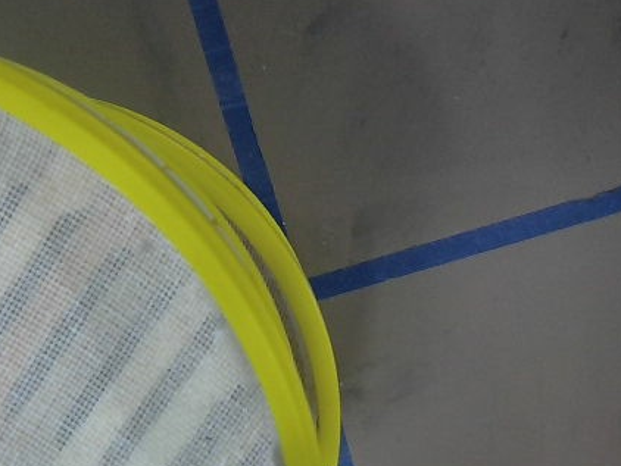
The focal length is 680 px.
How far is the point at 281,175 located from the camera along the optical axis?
10.30 inches

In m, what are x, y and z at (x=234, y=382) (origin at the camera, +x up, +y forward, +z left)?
(-0.035, 0.158, 0.018)

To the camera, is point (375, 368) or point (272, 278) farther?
point (375, 368)

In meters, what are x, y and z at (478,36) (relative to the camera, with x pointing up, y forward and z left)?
(0.073, 0.260, -0.062)

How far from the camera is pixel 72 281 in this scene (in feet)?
0.503

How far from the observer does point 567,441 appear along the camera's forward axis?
29.0 centimetres

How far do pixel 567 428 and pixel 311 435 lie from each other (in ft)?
0.630

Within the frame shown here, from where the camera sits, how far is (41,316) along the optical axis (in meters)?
0.155

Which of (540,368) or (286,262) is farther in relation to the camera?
(540,368)

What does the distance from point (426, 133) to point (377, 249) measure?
0.157 ft

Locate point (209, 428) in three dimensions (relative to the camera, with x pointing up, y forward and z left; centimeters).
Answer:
(-4.7, 16.0, 2.4)

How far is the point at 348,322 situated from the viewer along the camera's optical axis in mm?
273

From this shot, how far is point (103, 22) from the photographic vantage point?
0.810 ft

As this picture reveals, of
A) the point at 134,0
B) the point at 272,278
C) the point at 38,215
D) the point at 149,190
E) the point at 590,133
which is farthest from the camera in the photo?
the point at 590,133

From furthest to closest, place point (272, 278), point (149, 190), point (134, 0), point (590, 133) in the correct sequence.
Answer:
point (590, 133), point (134, 0), point (272, 278), point (149, 190)

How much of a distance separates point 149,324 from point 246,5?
142 mm

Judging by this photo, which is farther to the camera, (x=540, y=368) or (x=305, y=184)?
(x=540, y=368)

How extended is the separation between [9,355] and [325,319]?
0.458 ft

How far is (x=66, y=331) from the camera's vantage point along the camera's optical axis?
15.6 centimetres

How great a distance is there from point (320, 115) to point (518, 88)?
0.075 metres

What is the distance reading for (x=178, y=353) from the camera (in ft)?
0.517

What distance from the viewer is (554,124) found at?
0.268 meters

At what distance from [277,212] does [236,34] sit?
68mm
